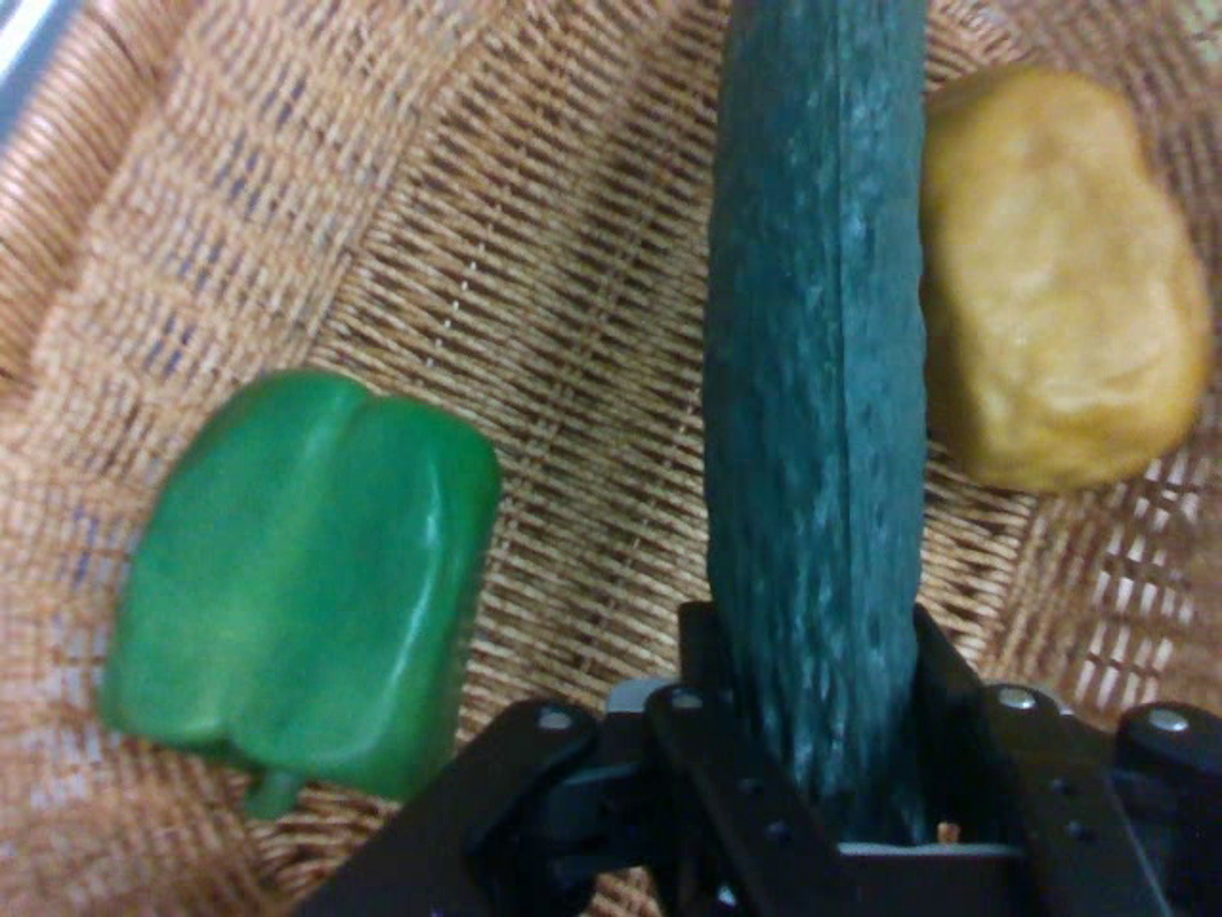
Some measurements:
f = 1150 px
From which side of the photo should a sideways-moving cover start so that the green pepper at pixel (306, 583) stays visible longer than the yellow potato at pixel (1060, 279), right or left? Right.
If a flashlight at the yellow potato at pixel (1060, 279) were aimed straight at the green pepper at pixel (306, 583), which way across the photo would its beam point, left or right? Left.
